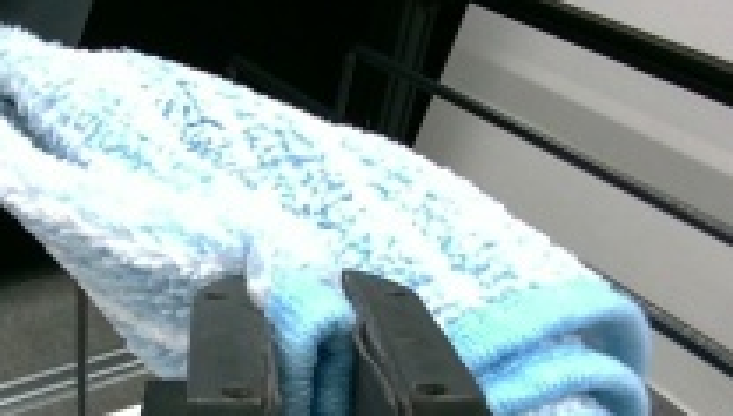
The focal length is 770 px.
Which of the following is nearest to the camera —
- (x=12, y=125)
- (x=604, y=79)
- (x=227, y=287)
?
(x=227, y=287)

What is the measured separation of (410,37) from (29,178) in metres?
1.27

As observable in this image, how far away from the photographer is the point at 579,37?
44.86 inches

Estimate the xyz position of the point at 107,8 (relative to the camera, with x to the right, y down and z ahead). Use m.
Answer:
(-0.418, -0.322, 1.221)

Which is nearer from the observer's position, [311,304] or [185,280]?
[311,304]

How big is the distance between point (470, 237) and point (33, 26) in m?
0.11

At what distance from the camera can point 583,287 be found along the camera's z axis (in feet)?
0.35

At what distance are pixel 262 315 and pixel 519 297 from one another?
0.113ft

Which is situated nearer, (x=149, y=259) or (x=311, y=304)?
(x=311, y=304)

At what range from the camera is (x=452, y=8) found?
1.39 meters

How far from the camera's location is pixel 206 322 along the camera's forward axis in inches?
3.55

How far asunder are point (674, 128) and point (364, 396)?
1.39 m

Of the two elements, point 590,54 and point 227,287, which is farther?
point 590,54

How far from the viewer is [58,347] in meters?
1.39

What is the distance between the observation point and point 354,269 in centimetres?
10.5

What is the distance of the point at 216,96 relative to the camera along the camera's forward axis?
0.426 ft

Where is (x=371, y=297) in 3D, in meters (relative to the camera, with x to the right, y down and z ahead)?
(0.000, 0.011, 0.096)

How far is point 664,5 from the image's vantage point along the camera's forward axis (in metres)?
1.34

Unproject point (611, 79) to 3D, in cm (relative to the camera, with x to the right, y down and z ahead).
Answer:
(41.2, -21.7, 144.6)

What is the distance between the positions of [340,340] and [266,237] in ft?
0.06

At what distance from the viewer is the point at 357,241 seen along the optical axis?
0.11 meters

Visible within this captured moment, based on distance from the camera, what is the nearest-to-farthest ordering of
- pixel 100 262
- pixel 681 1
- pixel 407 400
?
1. pixel 407 400
2. pixel 100 262
3. pixel 681 1

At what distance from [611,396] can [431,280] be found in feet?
0.09
